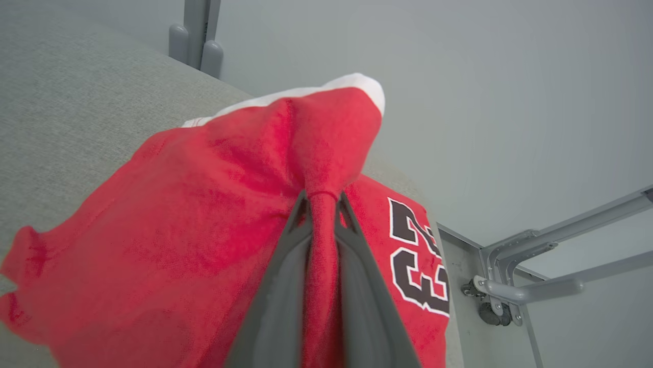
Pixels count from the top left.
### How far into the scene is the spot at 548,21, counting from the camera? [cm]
37.5 cm.

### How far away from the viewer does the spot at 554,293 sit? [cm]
65.7 cm.

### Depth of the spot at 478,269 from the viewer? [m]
0.807 m.

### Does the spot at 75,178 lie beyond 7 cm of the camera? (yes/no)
Yes.

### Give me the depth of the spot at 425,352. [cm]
17.1 cm.

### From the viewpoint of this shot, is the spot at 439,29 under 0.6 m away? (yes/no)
Yes.

